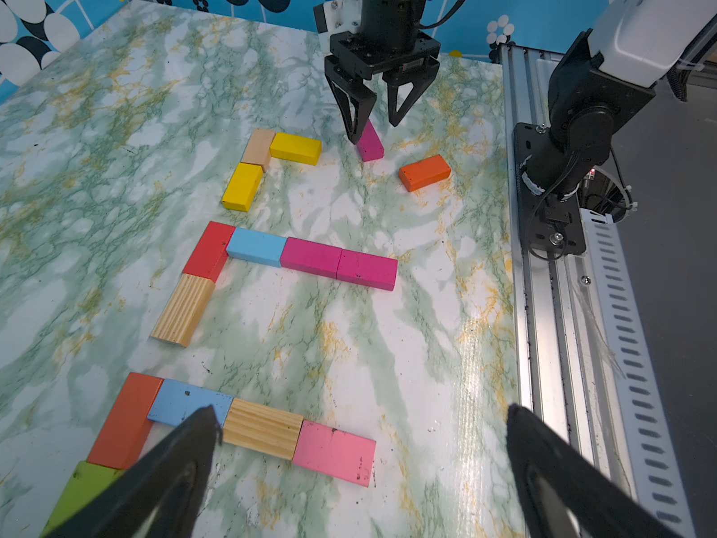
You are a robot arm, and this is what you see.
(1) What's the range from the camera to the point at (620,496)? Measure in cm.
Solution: 6.5 centimetres
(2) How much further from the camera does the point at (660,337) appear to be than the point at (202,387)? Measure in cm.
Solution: 4.5 centimetres
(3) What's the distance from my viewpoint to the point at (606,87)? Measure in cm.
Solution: 25.3 centimetres
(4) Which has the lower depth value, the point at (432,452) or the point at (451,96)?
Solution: The point at (432,452)
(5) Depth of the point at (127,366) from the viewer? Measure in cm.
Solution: 27.1 centimetres
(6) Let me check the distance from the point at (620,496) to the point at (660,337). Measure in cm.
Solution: 35.3 centimetres
